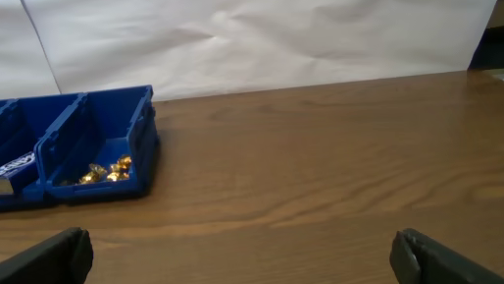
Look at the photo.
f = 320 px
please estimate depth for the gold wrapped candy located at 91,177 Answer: 15.7 inches.
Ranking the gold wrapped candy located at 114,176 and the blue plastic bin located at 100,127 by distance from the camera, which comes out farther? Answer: The blue plastic bin, it's more distant.
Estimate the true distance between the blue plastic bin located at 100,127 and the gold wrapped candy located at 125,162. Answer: It comes to 3.9 inches.
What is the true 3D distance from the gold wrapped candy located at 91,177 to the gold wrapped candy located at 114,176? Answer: Somewhere around 1.3 inches.
